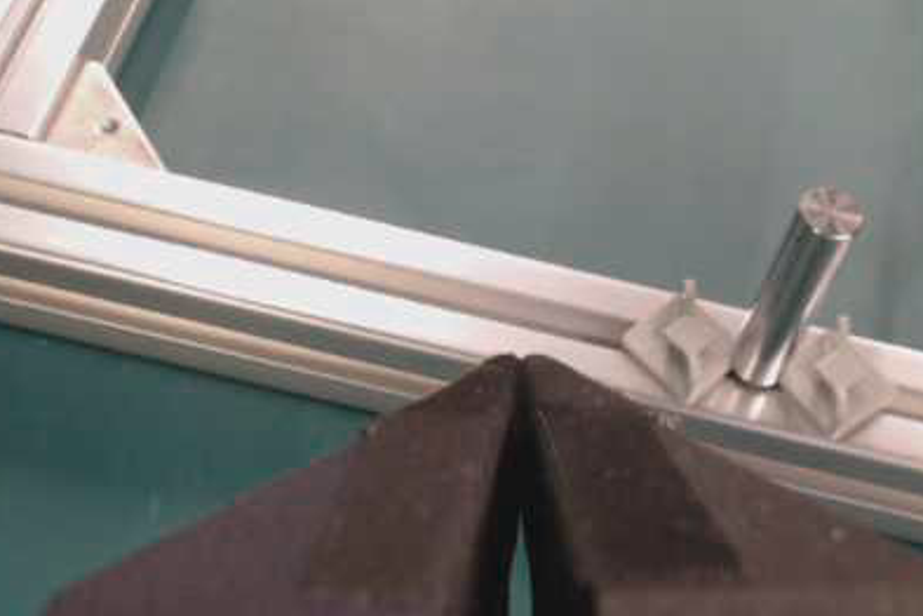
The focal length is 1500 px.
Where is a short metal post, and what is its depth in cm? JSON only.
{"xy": [830, 215], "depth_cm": 27.6}
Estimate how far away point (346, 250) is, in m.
0.326
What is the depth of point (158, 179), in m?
0.331
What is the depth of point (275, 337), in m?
0.325
